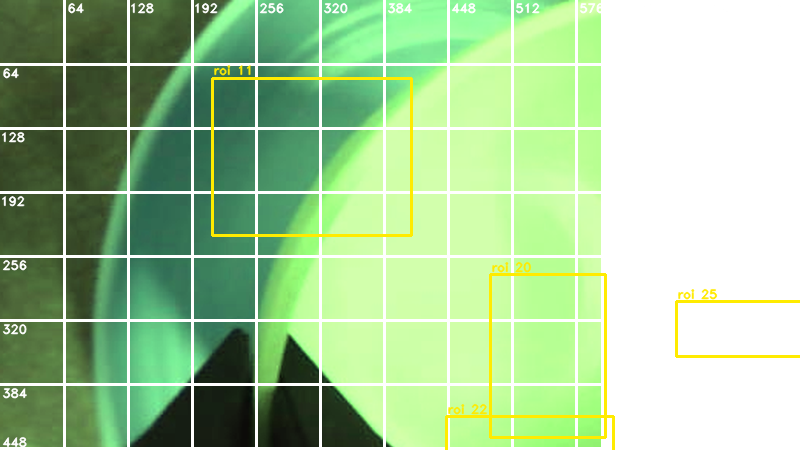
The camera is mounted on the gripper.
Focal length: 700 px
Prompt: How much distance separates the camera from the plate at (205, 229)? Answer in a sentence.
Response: The camera is separated from the plate at (205, 229) by 15.8cm.

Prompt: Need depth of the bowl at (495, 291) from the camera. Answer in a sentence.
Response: The distance between the lens and the bowl at (495, 291) is 16.7cm.

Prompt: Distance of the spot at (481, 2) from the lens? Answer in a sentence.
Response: The depth of the spot at (481, 2) is 18.0cm.

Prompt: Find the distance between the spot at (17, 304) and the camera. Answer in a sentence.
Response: The camera sees the spot at (17, 304) at a depth of 15.6cm.

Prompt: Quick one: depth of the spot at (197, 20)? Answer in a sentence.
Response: In this image, the depth of the spot at (197, 20) is roughly 16.7cm.

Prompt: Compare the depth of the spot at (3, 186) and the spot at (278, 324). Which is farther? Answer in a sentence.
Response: In terms of distance to the camera, between the spot at (3, 186) and the spot at (278, 324) the larger belongs to the spot at (3, 186).

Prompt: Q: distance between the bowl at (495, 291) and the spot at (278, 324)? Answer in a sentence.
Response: The distance from the bowl at (495, 291) to the spot at (278, 324) is 8.3cm.

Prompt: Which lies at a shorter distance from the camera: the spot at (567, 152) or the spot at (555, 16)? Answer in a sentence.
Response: Of the spot at (567, 152) and the spot at (555, 16), the camera is closer to the spot at (555, 16).

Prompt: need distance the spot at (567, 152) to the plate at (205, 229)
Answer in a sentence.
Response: The estimated distance from the plate at (205, 229) to the spot at (567, 152) is 8.2cm.

